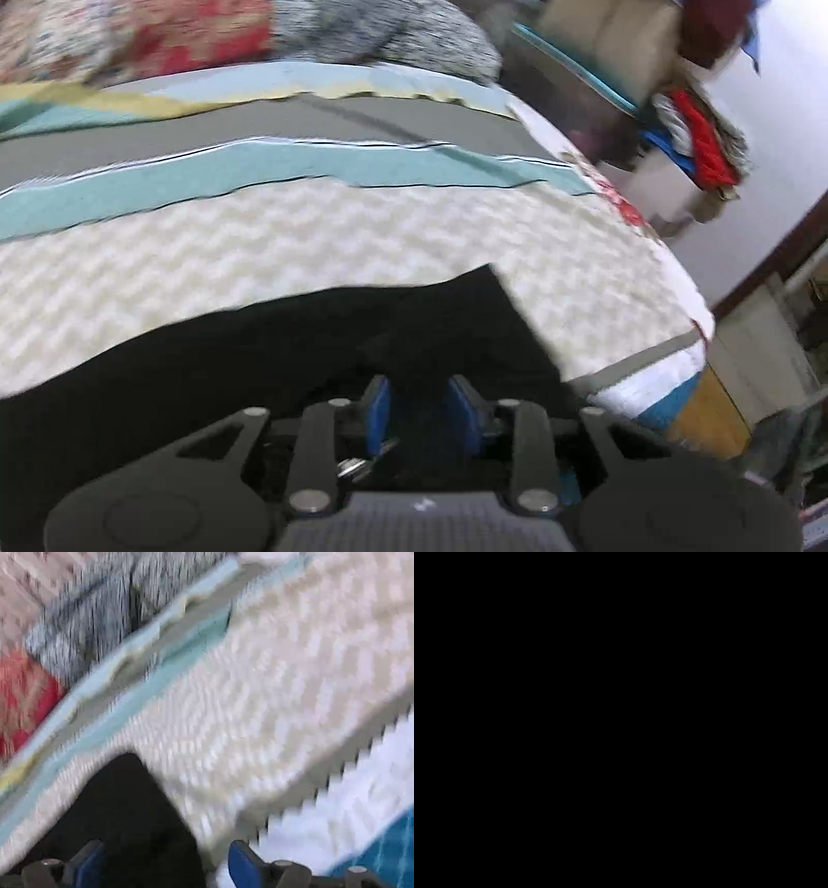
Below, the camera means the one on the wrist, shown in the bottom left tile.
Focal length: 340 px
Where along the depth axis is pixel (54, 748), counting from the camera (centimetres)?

54.8

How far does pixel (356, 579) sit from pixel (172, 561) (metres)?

0.533

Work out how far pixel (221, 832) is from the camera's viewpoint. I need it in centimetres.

18.4

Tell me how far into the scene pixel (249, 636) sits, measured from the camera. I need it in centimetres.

36.5

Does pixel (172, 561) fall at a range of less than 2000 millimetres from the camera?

Yep.

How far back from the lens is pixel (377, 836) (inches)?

4.9

